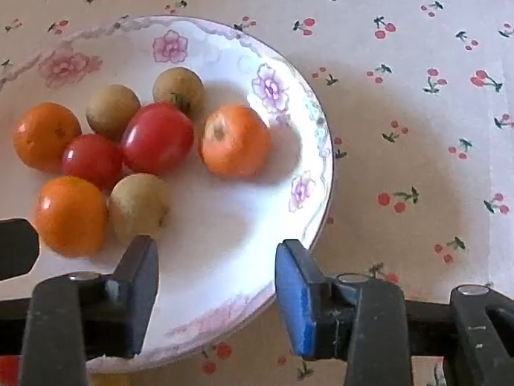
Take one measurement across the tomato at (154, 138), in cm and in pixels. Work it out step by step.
Physical size ≈ 2.9 cm
Endpoints: (130, 122), (184, 158)
Apparent size = √((184 − 130)² + (158 − 122)²) = 65 px
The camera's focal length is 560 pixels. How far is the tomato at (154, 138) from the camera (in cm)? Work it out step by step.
Distance = focal length × physical size / apparent size = 560 × 2.9 / 65 = 25.0 cm
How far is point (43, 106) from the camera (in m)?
0.259
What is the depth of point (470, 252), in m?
0.222
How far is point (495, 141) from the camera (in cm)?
25.3
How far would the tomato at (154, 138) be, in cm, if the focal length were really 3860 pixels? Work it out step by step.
Distance = focal length × physical size / apparent size = 3860 × 2.9 / 65 = 172.2 cm
